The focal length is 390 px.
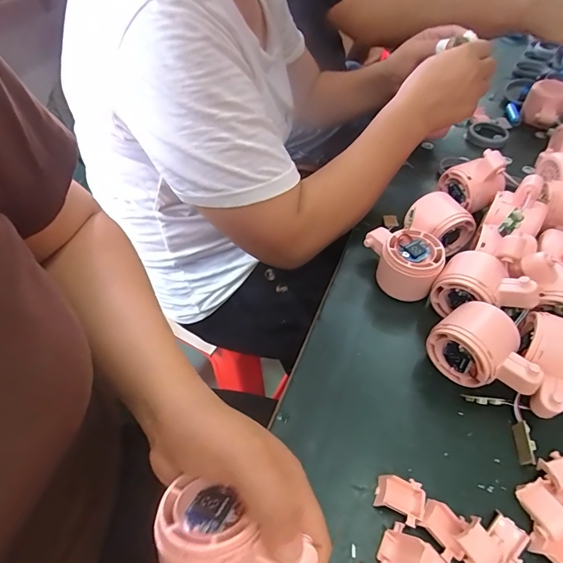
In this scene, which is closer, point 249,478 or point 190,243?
point 249,478

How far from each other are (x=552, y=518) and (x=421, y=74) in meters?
0.415

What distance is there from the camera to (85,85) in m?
0.388

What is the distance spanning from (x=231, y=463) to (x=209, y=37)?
1.094ft

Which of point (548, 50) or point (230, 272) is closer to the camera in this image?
point (230, 272)

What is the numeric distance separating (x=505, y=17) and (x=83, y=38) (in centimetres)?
53.9

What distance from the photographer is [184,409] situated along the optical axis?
0.229 metres

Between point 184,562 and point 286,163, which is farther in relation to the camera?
point 286,163

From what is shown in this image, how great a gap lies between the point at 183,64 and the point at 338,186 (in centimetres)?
19.6

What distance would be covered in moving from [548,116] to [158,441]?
669mm

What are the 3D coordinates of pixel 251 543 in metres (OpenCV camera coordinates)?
(-0.015, 0.127, 0.192)

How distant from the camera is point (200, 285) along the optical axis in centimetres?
59.3

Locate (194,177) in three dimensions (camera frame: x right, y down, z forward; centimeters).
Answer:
(-8.4, -10.1, 38.1)

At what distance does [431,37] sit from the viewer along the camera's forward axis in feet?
1.659

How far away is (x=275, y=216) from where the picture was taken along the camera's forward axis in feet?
1.303

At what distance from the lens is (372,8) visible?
2.087 feet

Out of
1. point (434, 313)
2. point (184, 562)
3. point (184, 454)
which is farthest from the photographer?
point (434, 313)

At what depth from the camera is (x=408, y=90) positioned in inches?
16.88

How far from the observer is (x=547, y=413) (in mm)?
302

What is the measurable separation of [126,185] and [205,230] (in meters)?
0.115

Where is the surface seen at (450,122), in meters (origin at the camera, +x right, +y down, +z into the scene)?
(0.190, -0.178, 0.443)

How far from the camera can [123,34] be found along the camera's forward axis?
342 mm

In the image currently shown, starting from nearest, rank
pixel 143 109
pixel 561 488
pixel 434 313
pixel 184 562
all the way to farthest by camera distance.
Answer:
pixel 184 562 → pixel 561 488 → pixel 143 109 → pixel 434 313
